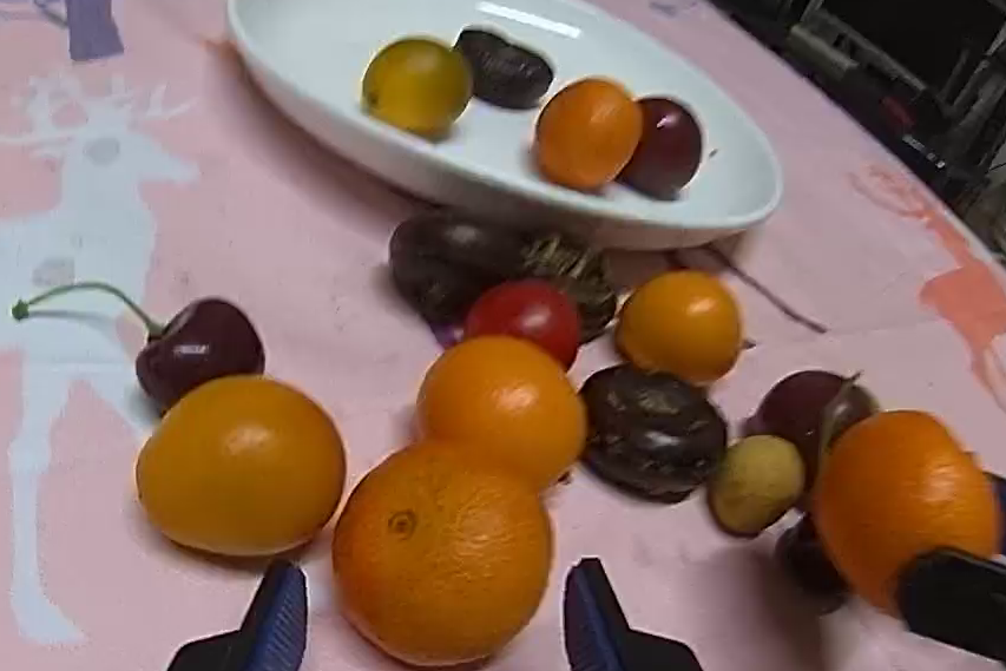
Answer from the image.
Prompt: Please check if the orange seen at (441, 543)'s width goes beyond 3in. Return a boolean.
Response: false

